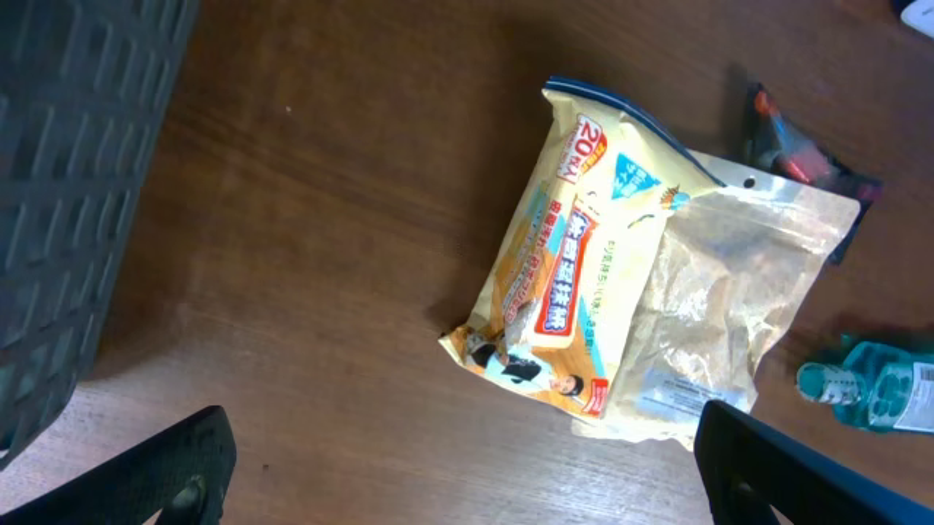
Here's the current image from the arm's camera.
Q1. Would the NumPy slice img[:, img.shape[1] // 2:] include the blue bottle at (877, 388)?
A1. yes

Q2. To check whether a tray fits between them, you run a ruler from the blue bottle at (877, 388) toward the orange-and-yellow packet at (540, 340). Which way in the picture does it point, left or right?
A2. left

